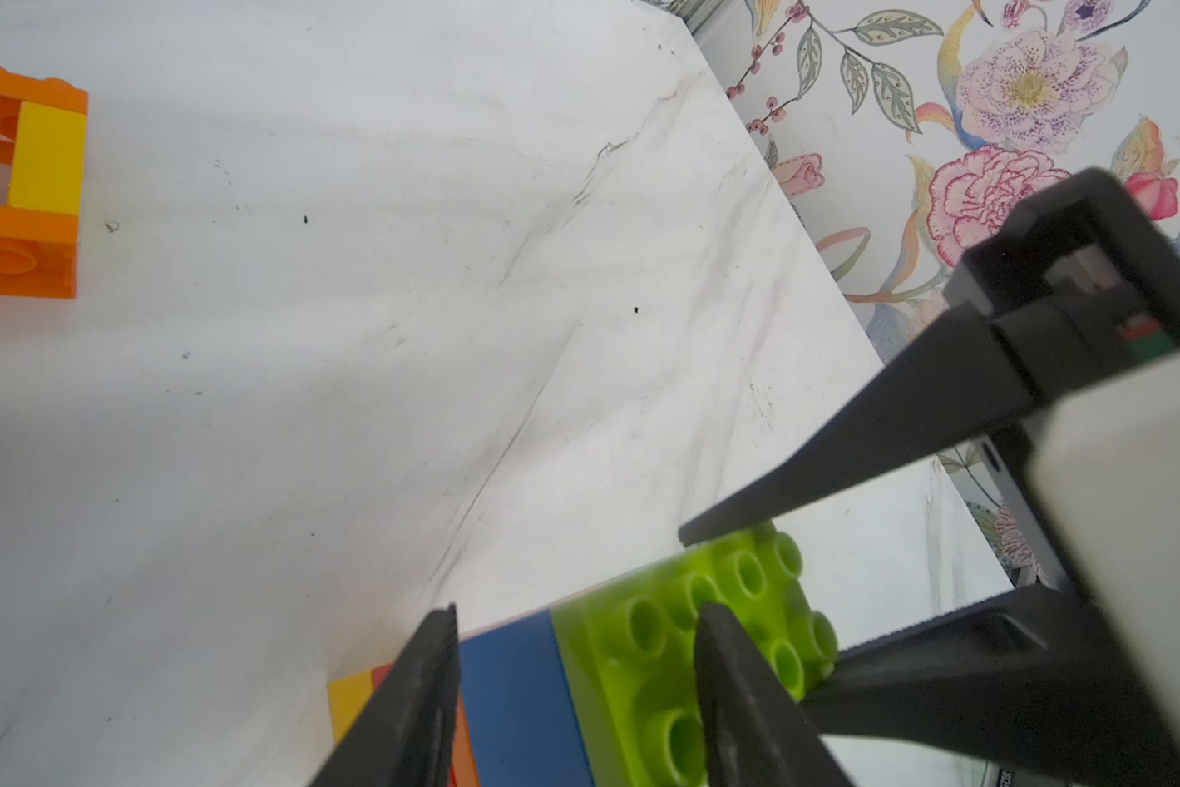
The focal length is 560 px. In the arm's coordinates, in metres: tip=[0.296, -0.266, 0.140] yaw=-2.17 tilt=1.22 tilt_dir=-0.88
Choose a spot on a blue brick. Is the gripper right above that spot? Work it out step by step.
Blue brick: at (514, 708)
Spot straight below the gripper: (580, 640)
Gap right in the image ≈ -0.002 m
Gap up in the image ≈ -0.008 m
Image right, in the arm's axes = (cos(yaw), sin(yaw)) = (cos(-2.17), sin(-2.17)) = (-0.564, -0.826)
Image up, in the arm's axes = (-sin(yaw), cos(yaw)) = (0.826, -0.564)
Move = gap right · image right + gap up · image up = -0.002 · (-0.564, -0.826) + (-0.008) · (0.826, -0.564) = (-0.005, 0.006) m
New position = tip + move = (0.296, -0.266) + (-0.005, 0.006) = (0.291, -0.260) m
Distance to move = √((-0.005)² + 0.006²) = 0.008 m
Lined up (within 0.02 m)? 0.008 < 0.02, so yes
